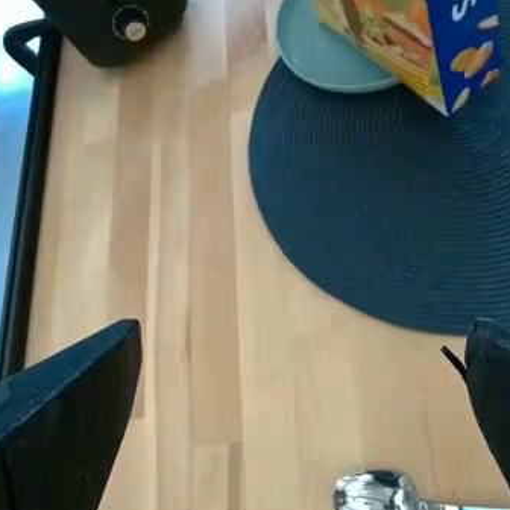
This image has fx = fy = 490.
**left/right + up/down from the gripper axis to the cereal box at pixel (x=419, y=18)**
Right by 10.3 cm and up by 9.1 cm.

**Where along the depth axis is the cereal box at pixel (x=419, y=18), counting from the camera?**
Around 33.1 cm.

